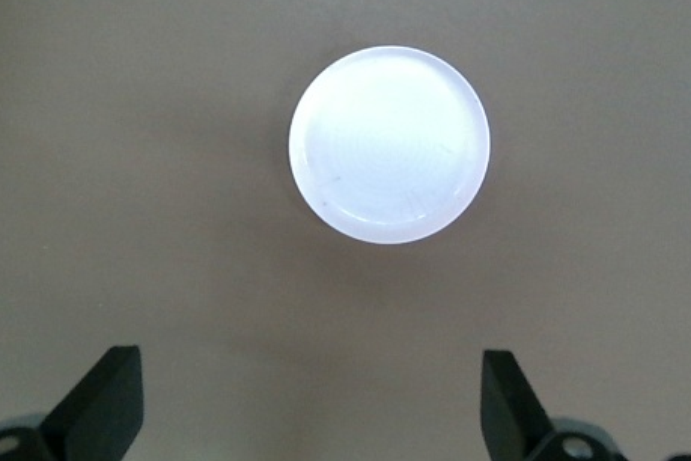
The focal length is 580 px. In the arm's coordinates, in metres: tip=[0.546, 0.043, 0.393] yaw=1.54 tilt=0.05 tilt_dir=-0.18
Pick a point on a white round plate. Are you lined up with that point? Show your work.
White round plate: at (390, 130)
Where the gripper would land: (343, 147)
Gap right in the picture: about 0.045 m
Gap up in the picture: about 0.016 m
Picture right, in the arm's axes = (cos(yaw), sin(yaw)) = (cos(1.54), sin(1.54)) = (0.031, 1.000)
Picture up, in the arm's axes = (-sin(yaw), cos(yaw)) = (-1.000, 0.031)
Move = gap right * picture right + gap up * picture up = 0.045 * (0.031, 1.000) + 0.016 * (-1.000, 0.031) = (-0.015, 0.045) m
New position = tip + move = (0.546, 0.043) + (-0.015, 0.045) = (0.531, 0.088) m
Distance to move = sqrt((-0.015)^2 + 0.045^2) = 0.047 m
Lined up (within 0.02 m)? 0.047 >= 0.02, so no
